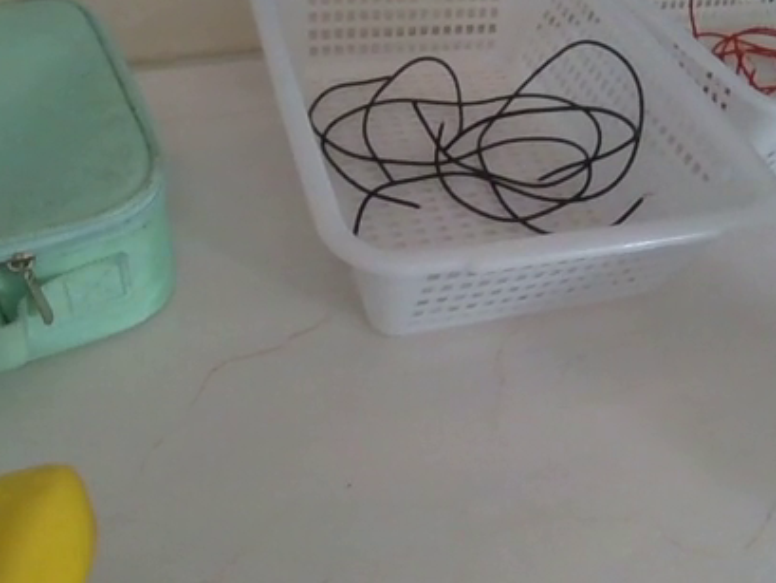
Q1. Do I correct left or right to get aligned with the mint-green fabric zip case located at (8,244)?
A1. left

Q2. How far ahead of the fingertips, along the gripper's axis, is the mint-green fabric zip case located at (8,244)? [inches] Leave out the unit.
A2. 9

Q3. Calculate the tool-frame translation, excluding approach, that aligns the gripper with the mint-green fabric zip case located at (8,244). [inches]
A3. left by 8 / down by 3

